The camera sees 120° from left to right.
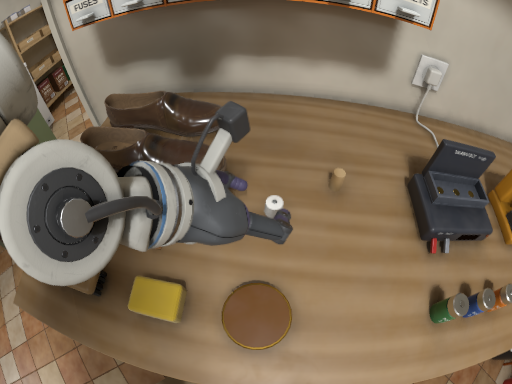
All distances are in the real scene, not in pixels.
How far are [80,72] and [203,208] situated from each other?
70.4cm

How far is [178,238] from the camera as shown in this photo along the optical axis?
0.516 feet

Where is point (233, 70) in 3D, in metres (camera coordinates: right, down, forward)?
(-0.053, -0.289, 0.533)

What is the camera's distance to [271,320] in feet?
0.87

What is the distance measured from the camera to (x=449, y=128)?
20.45 inches

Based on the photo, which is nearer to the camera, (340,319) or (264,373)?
(264,373)

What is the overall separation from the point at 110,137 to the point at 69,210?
43.8 centimetres

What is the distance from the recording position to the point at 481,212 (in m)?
0.32

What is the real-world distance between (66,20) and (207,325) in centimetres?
76.5

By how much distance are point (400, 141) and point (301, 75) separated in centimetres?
27.4

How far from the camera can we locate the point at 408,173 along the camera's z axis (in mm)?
421

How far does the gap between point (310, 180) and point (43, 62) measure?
11.118 ft

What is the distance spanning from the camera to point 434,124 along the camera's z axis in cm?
52.4

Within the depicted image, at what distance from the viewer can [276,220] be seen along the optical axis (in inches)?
9.39

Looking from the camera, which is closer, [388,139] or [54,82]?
[388,139]

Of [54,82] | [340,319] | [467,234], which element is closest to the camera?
[340,319]

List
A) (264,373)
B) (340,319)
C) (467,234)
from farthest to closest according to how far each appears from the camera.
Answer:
(467,234) → (340,319) → (264,373)

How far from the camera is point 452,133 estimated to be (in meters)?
0.51

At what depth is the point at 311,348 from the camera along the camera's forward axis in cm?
25.7

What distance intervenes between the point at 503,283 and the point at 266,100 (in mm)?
654

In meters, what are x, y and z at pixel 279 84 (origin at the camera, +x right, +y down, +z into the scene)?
(0.057, -0.260, 0.552)

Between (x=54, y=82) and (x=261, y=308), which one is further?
(x=54, y=82)

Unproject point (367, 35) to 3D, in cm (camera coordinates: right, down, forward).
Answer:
(23.9, -33.5, 41.4)
